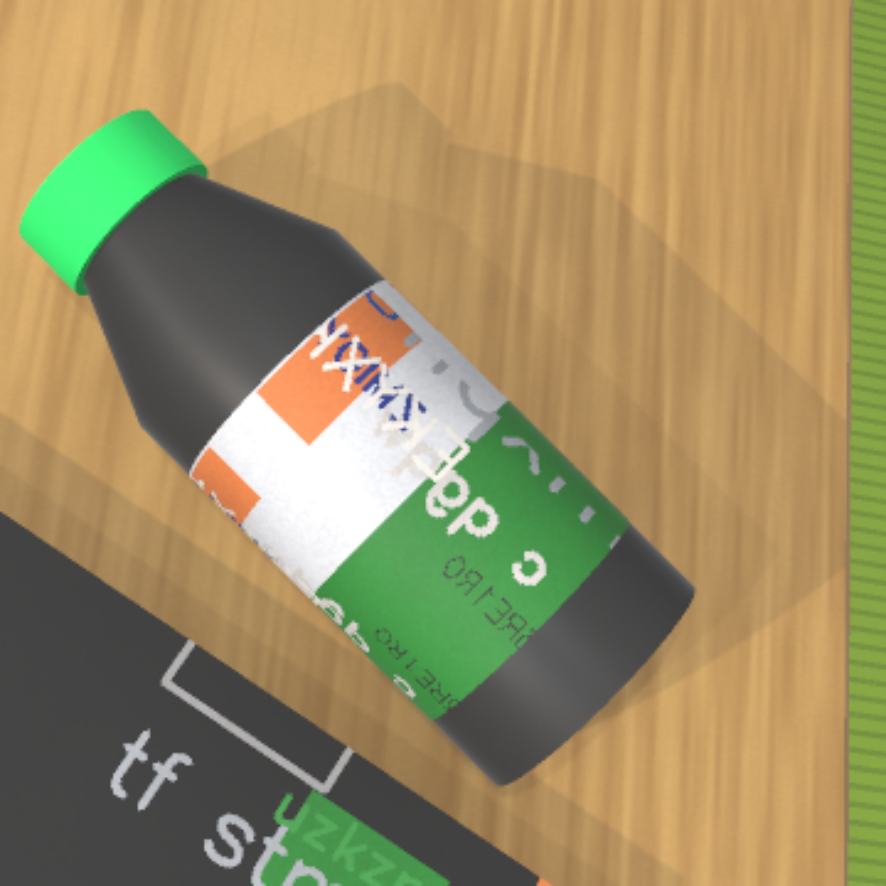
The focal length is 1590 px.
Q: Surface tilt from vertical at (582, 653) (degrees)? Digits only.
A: 74
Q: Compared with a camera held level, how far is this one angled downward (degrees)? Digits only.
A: 66
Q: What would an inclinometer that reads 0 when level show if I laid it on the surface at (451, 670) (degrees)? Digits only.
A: 59
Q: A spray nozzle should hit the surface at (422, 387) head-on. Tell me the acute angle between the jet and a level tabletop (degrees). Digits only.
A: 75
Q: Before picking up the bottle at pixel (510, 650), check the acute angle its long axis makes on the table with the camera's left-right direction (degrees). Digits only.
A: 43
